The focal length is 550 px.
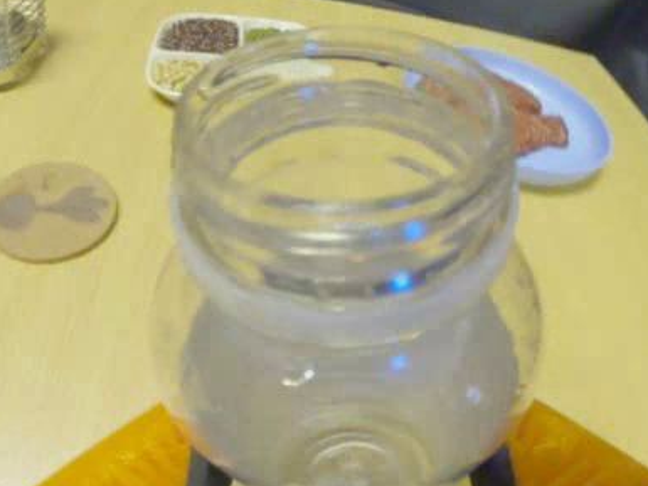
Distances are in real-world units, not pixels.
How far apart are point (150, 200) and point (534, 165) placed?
27.2 centimetres

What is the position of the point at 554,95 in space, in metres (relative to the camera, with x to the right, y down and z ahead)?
(0.211, -0.151, 0.455)

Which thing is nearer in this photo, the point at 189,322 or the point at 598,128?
the point at 189,322

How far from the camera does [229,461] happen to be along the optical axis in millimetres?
92

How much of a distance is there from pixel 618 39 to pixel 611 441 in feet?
2.21

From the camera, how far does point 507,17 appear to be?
0.68m

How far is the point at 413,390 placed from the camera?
3.29 inches

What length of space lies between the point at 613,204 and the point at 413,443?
379mm

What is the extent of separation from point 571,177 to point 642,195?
0.09m

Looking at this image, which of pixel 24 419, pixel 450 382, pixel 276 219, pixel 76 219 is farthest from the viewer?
pixel 76 219

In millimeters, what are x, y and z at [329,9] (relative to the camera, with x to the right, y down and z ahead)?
(3, -289, 549)

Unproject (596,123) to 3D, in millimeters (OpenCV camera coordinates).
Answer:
(235, -113, 425)

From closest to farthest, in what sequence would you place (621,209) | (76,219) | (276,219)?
(276,219)
(76,219)
(621,209)

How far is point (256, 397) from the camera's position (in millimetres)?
85

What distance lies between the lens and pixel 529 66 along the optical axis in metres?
0.47

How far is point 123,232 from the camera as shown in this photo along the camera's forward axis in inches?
11.58

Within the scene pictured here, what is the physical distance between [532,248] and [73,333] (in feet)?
0.91

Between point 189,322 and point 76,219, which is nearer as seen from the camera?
point 189,322

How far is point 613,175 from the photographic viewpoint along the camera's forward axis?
1.377ft

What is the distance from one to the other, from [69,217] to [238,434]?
0.24 metres

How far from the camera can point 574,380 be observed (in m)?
0.28

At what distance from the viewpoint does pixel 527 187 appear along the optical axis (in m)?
0.39

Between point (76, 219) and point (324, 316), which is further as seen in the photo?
point (76, 219)
